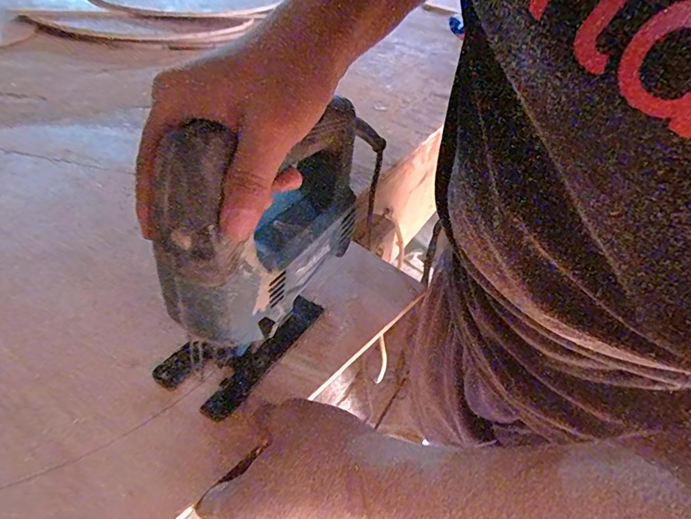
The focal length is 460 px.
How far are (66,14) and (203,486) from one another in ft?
3.372

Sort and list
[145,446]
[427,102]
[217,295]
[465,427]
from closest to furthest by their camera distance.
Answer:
[217,295]
[145,446]
[465,427]
[427,102]

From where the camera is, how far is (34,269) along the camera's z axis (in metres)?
0.435

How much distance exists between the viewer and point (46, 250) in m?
0.452

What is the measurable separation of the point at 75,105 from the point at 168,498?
0.642 metres

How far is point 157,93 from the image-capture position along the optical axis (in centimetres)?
25.0

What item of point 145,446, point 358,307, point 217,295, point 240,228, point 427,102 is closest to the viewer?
point 240,228

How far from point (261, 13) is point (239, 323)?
100.1cm

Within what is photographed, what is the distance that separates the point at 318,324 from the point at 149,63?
71.2 centimetres

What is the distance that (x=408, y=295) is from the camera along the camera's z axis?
1.508ft

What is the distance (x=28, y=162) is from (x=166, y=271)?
1.289 feet

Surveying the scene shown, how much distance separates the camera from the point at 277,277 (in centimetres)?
32.0

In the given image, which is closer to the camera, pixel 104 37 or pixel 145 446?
pixel 145 446

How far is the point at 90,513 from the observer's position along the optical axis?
0.281 metres

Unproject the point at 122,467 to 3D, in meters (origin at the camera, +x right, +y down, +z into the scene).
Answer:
(-0.144, 0.135, 0.304)

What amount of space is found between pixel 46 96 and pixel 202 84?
62.3 cm

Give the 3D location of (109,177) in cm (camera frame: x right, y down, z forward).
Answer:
(-27.1, -9.5, 54.4)

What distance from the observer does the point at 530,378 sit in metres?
0.371

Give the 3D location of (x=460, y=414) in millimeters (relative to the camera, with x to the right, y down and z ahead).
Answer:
(148, 199, 576)

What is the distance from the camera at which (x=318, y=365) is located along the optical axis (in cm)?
38.3

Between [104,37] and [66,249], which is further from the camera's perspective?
[104,37]

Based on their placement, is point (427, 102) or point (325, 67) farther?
point (427, 102)

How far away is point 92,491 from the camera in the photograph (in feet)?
0.954
